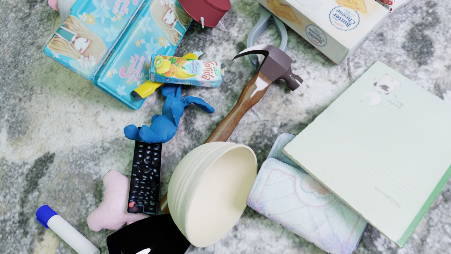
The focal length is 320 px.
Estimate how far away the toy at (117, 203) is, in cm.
51.6
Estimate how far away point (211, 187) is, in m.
0.422
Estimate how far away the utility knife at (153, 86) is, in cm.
58.9
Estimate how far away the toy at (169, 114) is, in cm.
53.6
